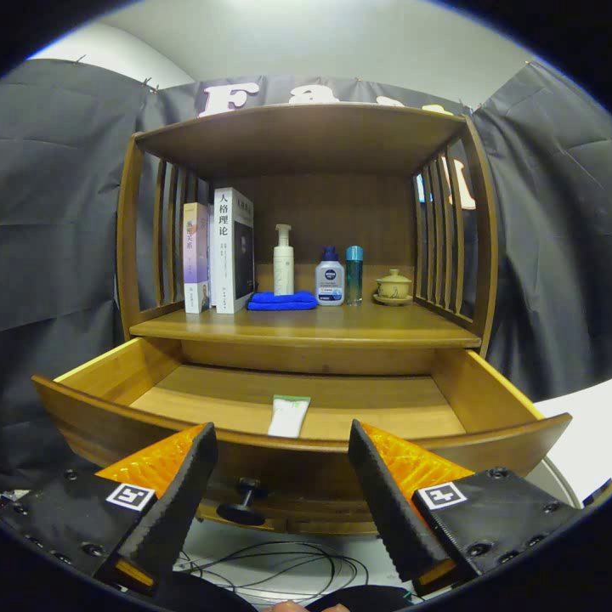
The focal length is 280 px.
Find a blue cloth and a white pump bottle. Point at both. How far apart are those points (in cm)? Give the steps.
Blue cloth: pixel (264, 298), depth ≈ 54.4 cm
White pump bottle: pixel (283, 252), depth ≈ 58.1 cm
Difference in the image plane ≈ 12.4 cm
Depth difference = 58.1 − 54.4 = 3.7 cm
Distance = √(difference in the image plane² + depth difference²) = √(12.4² + 3.7²) = 12.9 cm
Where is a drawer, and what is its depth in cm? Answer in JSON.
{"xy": [139, 393], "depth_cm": 39.2}
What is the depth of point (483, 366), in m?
0.267
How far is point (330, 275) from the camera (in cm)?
57.0
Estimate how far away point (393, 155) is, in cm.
46.3
